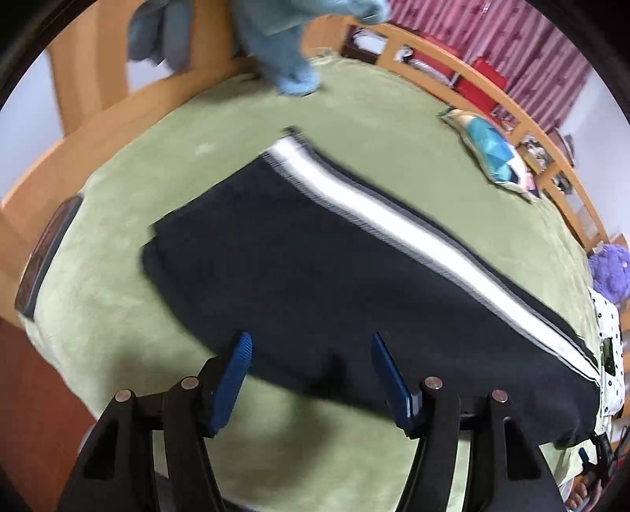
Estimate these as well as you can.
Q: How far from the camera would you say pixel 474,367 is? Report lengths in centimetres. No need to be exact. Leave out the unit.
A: 19
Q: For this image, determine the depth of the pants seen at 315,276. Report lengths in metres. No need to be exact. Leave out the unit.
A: 0.19
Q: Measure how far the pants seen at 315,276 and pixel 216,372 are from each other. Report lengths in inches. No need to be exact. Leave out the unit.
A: 5
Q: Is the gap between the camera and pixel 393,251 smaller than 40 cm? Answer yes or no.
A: Yes
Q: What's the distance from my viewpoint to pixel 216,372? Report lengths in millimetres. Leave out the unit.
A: 81
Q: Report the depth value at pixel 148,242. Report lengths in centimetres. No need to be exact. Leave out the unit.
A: 16
